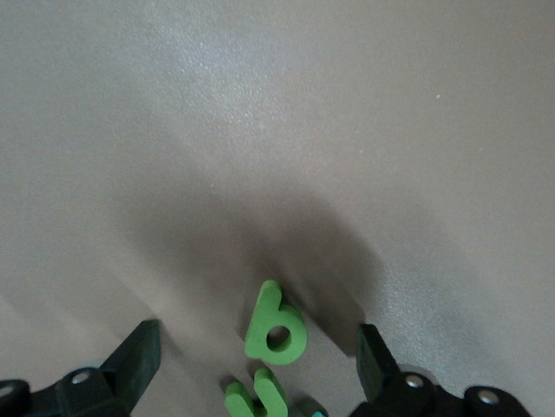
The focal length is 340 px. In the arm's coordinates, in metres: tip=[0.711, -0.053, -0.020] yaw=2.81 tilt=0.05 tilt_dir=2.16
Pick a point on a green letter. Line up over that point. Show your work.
Green letter: pixel (275, 326)
Where the gripper would land: (259, 339)
Gap right in the picture ≈ 0.008 m
Gap up in the picture ≈ 0.014 m
Picture right, in the arm's axes = (cos(yaw), sin(yaw)) = (cos(2.81), sin(2.81)) = (-0.946, 0.326)
Picture up, in the arm's axes = (-sin(yaw), cos(yaw)) = (-0.326, -0.946)
Move = gap right · picture right + gap up · picture up = 0.008 · (-0.946, 0.326) + 0.014 · (-0.326, -0.946) = (-0.012, -0.011) m
New position = tip + move = (0.711, -0.053) + (-0.012, -0.011) = (0.699, -0.064) m
Distance to move = √((-0.012)² + (-0.011)²) = 0.016 m
Lined up to begin with (within 0.02 m)? 0.016 < 0.02, so yes
